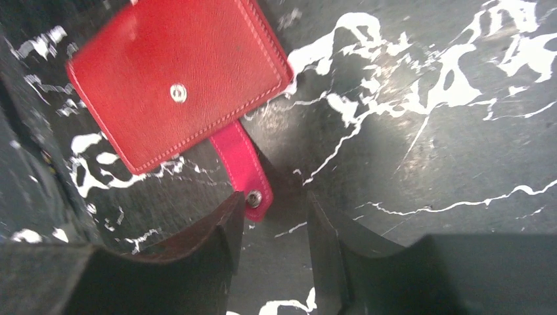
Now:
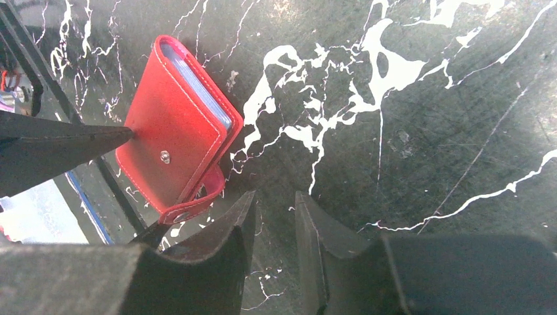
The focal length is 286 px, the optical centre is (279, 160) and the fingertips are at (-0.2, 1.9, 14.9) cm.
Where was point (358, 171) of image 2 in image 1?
[383, 158]
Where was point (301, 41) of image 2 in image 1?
[390, 22]
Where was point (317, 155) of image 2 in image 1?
[351, 132]
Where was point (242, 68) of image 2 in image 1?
[308, 13]
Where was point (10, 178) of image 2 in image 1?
out of view
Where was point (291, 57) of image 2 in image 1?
[370, 33]
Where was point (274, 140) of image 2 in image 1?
[310, 101]
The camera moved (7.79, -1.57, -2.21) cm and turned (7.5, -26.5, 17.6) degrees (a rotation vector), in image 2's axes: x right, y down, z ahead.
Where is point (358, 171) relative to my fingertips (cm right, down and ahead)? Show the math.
Same point in image 1: (383, 158)
Lens distortion: small
Without the rotation = (383, 158) rotated by (-7.5, 26.5, -17.6) degrees = (576, 133)
Shift in x = 576 - 358 = 218 px
Pixels from centre = 576 - 279 = 297 px
Depth = (focal length · move right - pixels from centre · move ahead) / shift = (286 · 7.79 - 297 · (-2.21)) / 218 = (2227.94 - (-656.37)) / 218 = 2884.31 / 218 = 13.2 cm
Right of the camera = (x - centre x) · depth / focal length = (358 - 279) · 13.2 / 286 = 3.6 cm
Down from the camera = (y - centre y) · depth / focal length = (171 - 160) · 13.2 / 286 = 0.5 cm
From the fingertips = (right, down, depth) - fingertips = (3.6, 0.5, 13.2) - (-0.2, 1.9, 14.9) = (3.8, -1.4, -1.7) cm
Is that point where the fingertips would close? no
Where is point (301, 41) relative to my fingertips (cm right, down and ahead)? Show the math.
Same point in image 1: (390, 22)
Lens distortion: small
Without the rotation = (390, 22) rotated by (-7.5, 26.5, -17.6) degrees = (510, -24)
Shift in x = 510 - 301 = 209 px
Pixels from centre = 510 - 279 = 231 px
Depth = (focal length · move right - pixels from centre · move ahead) / shift = (286 · 7.79 - 231 · (-2.21)) / 209 = (2227.94 - (-510.51)) / 209 = 2738.45 / 209 = 13.1 cm
Right of the camera = (x - centre x) · depth / focal length = (301 - 279) · 13.1 / 286 = 1.0 cm
Down from the camera = (y - centre y) · depth / focal length = (41 - 160) · 13.1 / 286 = -5.5 cm
From the fingertips = (right, down, depth) - fingertips = (1.0, -5.5, 13.1) - (-0.2, 1.9, 14.9) = (1.2, -7.4, -1.8) cm
Is that point where the fingertips would close? no
